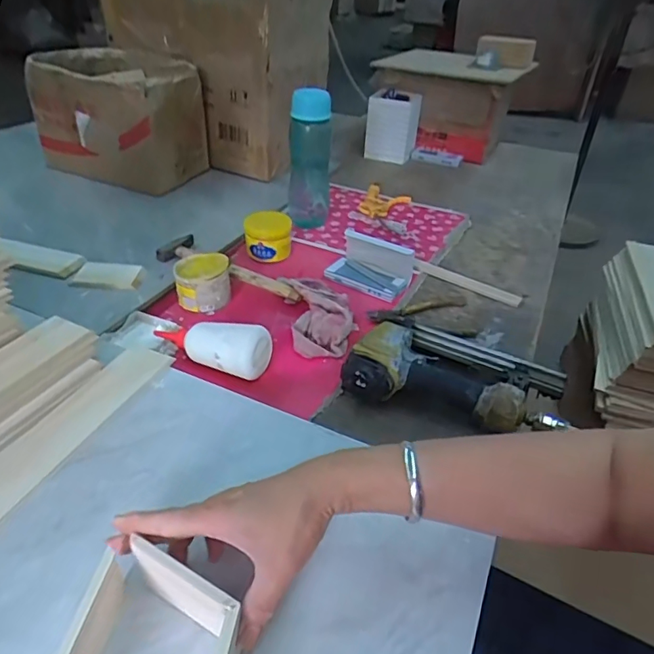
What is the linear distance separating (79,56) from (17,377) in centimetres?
92.5

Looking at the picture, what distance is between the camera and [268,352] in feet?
2.025

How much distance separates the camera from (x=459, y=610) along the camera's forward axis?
1.287ft

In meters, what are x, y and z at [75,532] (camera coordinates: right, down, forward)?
(-0.216, 0.177, 0.434)

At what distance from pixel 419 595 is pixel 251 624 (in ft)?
0.460

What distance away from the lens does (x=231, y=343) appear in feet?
1.935

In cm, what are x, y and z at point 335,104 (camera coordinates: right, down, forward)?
(3.3, -83.3, 189.1)

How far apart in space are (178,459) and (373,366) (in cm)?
22.2

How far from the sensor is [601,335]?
78.3 centimetres

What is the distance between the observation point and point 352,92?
174.8 centimetres

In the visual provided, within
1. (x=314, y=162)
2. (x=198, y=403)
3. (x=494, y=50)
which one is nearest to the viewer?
(x=198, y=403)

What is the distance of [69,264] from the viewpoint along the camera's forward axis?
774mm

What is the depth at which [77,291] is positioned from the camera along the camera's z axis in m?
0.736

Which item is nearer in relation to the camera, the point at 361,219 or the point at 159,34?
the point at 361,219

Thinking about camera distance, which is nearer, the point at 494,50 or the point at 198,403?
the point at 198,403

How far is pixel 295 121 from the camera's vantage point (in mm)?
890

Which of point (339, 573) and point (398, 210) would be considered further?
point (398, 210)

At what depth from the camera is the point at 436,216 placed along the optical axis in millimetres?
1038

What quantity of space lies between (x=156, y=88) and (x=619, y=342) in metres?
0.919

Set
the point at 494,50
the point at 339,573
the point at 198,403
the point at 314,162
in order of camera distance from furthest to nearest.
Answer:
1. the point at 494,50
2. the point at 314,162
3. the point at 198,403
4. the point at 339,573

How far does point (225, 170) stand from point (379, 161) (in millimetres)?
418

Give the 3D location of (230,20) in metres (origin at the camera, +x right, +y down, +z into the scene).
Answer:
(-0.211, -0.672, 1.108)

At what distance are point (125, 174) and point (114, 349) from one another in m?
0.567
